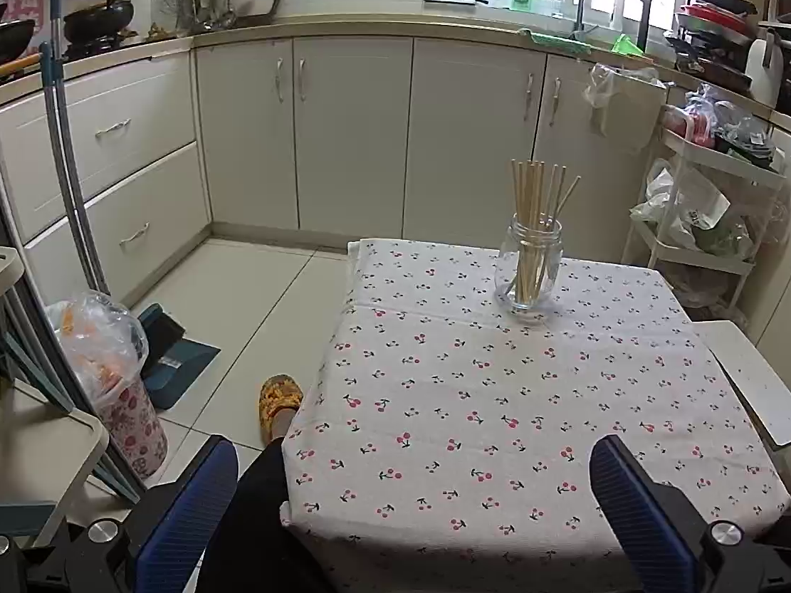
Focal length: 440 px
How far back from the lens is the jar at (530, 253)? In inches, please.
21.3 inches

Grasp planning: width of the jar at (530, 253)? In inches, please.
3.3 inches

